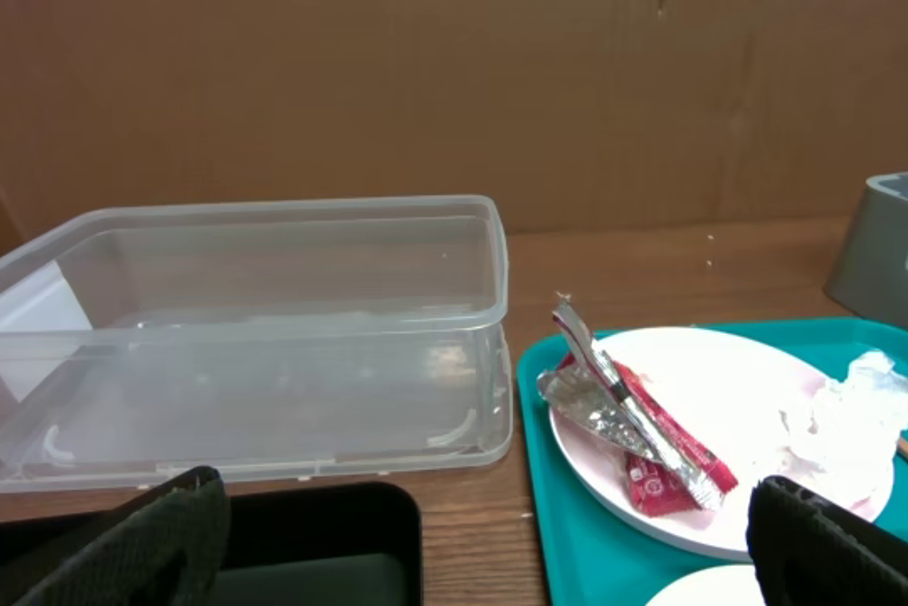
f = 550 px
Tell me the distance between the camera and the teal tray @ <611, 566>. about 26.2 cm
which way to nudge the arm for the white tissue, left or right right
Where along the depth axis is the white plate @ <718, 377>, counting from the camera? about 37.0 cm
For the tool to point directly at the teal tray, does it move up or down in the camera picture? down
